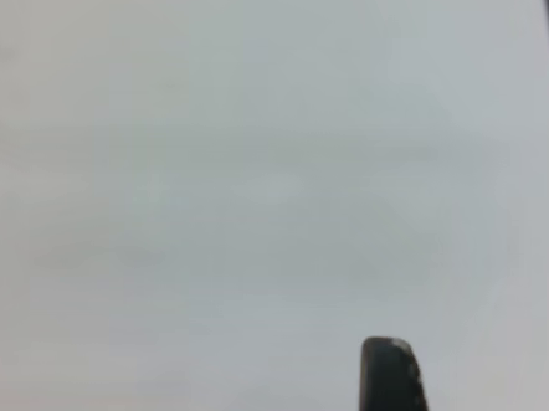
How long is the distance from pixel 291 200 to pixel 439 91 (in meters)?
0.15

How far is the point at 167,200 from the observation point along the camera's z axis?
522 millimetres

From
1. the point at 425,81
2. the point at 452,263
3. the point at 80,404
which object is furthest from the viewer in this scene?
the point at 425,81

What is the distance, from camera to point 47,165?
530 millimetres

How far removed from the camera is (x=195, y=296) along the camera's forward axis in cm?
49.2

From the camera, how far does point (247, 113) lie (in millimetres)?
556

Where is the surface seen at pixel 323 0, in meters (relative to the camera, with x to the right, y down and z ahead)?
(0.040, -0.166, 0.607)

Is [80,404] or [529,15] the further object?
[529,15]

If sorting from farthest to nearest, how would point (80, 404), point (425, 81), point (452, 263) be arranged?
point (425, 81), point (452, 263), point (80, 404)

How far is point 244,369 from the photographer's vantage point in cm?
47.1

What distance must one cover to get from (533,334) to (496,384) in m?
0.04

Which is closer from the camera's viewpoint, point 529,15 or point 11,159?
point 11,159

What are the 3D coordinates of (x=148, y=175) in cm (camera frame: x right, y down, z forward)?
(-8.9, -2.1, 53.0)

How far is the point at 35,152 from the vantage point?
1.753ft

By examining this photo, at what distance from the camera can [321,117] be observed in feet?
1.83

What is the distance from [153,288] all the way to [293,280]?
3.62 inches

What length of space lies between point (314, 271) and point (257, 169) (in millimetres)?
86

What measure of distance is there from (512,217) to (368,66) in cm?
15.7

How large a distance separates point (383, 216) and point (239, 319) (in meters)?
0.12

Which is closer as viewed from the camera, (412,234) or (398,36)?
(412,234)

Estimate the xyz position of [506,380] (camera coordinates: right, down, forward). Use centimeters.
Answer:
(14.3, 10.8, 47.5)

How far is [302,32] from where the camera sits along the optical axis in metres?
0.59

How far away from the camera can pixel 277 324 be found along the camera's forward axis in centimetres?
48.5
